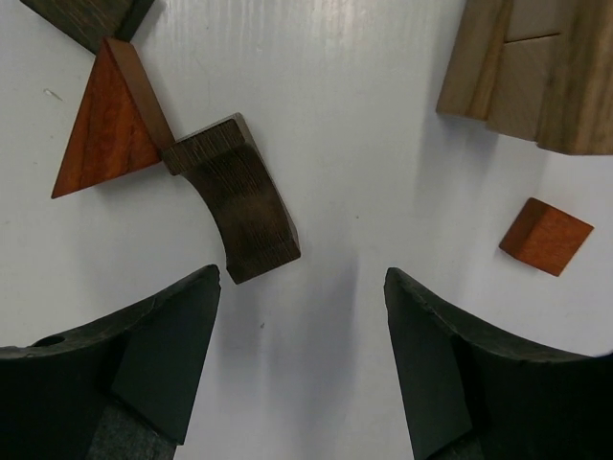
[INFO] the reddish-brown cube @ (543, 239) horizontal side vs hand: right
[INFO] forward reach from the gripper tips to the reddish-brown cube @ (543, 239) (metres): 0.03
